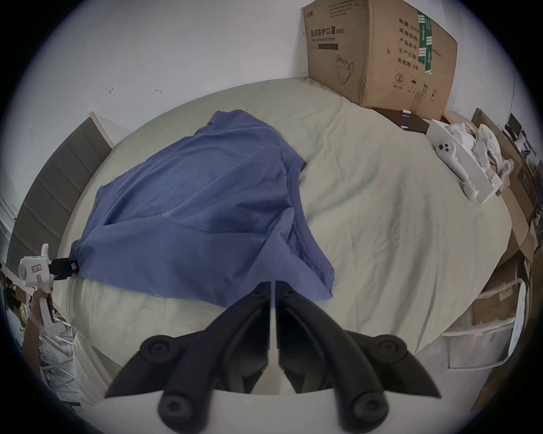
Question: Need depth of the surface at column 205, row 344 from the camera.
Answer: Around 0.045 metres

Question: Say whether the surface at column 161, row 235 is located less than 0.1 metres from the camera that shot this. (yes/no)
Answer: No

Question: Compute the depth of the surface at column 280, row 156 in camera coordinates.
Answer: Around 0.255 metres

